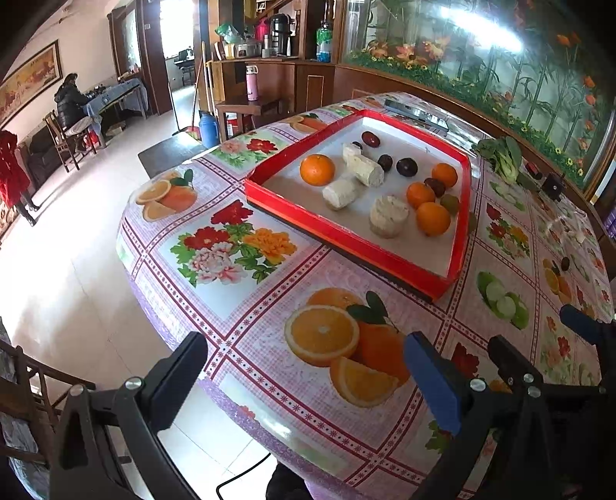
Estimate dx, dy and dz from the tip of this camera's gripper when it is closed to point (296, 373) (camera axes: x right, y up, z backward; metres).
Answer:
(-0.005, -0.032, -0.004)

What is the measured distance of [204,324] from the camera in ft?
0.493

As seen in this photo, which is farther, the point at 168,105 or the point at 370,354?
the point at 168,105

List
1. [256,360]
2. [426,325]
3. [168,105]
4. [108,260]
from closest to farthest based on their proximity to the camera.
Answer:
[256,360] < [426,325] < [108,260] < [168,105]

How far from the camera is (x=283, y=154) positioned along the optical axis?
240mm

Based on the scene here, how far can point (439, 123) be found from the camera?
0.421 meters

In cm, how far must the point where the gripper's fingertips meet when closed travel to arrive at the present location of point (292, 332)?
2.3

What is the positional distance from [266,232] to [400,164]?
19.1cm

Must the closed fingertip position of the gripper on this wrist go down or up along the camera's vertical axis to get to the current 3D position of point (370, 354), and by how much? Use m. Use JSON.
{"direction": "down", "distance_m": 0.024}

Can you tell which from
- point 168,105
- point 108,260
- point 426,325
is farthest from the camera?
point 168,105

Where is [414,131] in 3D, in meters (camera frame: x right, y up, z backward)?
(0.185, 0.226, -0.323)

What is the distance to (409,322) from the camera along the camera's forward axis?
0.163 metres

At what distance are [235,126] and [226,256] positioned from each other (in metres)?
1.761

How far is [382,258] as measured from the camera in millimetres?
168

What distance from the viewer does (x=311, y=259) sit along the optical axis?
7.47 inches

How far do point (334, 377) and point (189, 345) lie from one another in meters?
0.088

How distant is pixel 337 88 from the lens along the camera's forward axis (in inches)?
47.16

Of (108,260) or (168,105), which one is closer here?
(108,260)

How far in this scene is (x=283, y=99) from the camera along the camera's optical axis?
1290 millimetres

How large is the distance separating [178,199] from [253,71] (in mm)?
1364

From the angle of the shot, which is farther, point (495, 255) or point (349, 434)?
point (495, 255)

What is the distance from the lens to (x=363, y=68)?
101.6cm

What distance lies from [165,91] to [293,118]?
3590mm

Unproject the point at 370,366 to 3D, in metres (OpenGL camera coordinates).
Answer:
(0.042, -0.066, -0.138)

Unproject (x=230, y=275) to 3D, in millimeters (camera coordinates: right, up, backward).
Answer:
(-56, -8, -172)

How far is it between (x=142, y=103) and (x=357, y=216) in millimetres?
4090

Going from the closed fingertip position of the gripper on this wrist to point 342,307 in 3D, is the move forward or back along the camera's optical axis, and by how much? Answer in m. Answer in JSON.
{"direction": "forward", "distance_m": 0.035}
